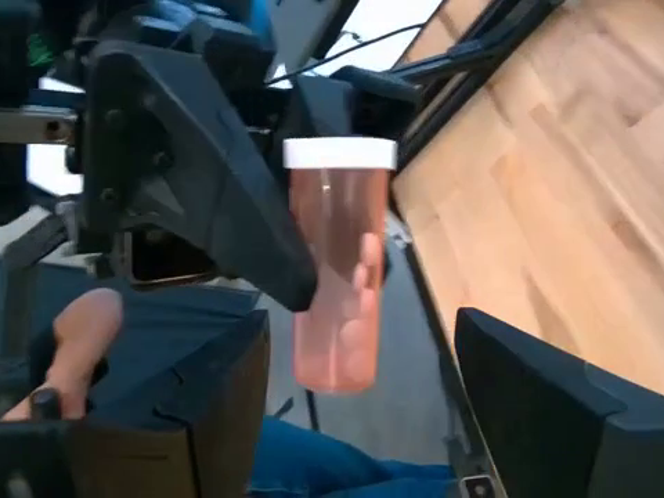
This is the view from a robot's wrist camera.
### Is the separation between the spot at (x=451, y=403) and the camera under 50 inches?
yes

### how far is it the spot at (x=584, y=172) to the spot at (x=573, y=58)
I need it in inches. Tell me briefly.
They're about 5.0 inches apart.

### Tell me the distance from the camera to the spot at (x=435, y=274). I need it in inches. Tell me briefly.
About 22.2 inches from the camera.

